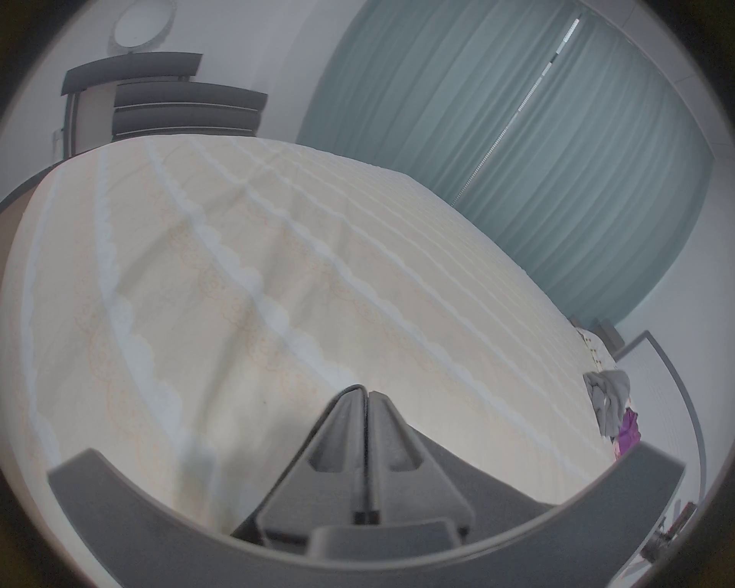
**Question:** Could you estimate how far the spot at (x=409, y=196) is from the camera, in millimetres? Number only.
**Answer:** 572

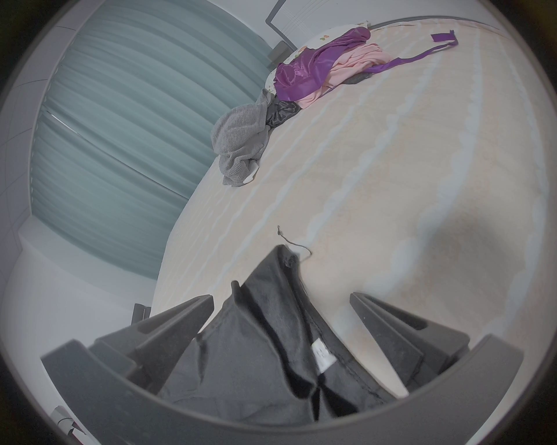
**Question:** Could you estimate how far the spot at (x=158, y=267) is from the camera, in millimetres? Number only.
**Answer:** 1795

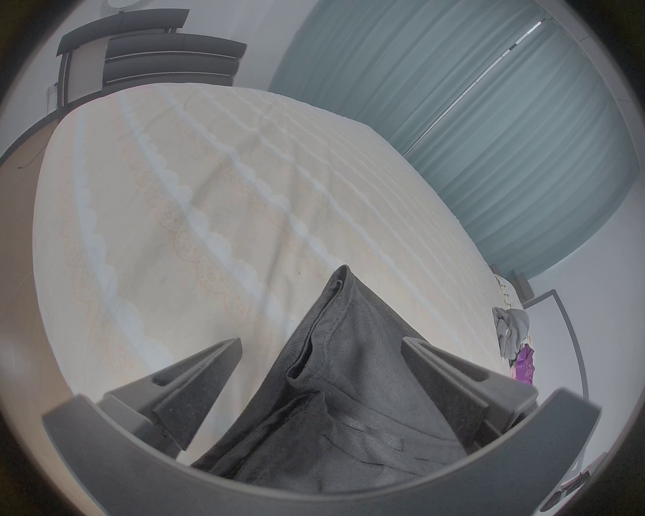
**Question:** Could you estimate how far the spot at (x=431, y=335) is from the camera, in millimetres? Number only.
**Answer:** 197

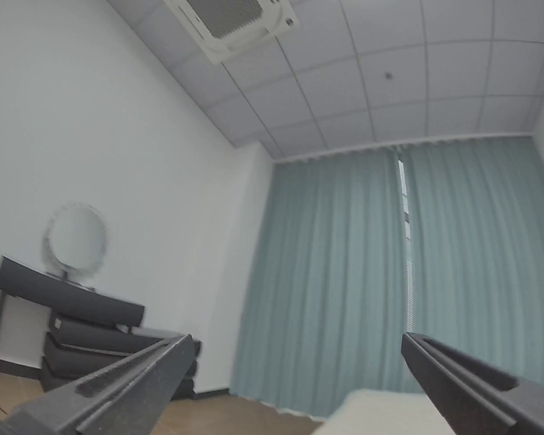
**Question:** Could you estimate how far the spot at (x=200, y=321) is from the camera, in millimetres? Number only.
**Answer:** 1980

